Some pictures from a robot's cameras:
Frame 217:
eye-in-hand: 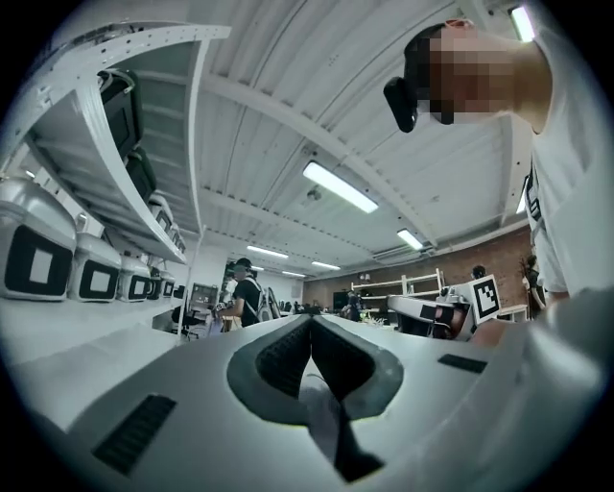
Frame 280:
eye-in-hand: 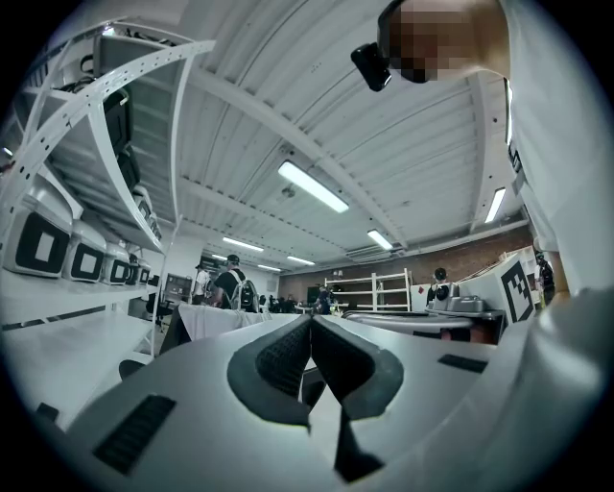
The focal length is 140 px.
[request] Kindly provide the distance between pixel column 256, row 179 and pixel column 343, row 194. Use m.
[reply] Approx. 1.49 m.
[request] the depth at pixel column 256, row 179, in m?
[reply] Approx. 2.21 m.
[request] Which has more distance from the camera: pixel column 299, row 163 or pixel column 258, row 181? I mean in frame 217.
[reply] Pixel column 258, row 181.
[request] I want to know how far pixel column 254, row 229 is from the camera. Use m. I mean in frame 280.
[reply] Approx. 3.88 m.
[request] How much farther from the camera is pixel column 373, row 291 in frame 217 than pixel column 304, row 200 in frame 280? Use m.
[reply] 1.89 m.
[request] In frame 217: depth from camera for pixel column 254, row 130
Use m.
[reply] Approx. 1.37 m.
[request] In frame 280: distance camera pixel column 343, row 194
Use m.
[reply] Approx. 2.43 m.
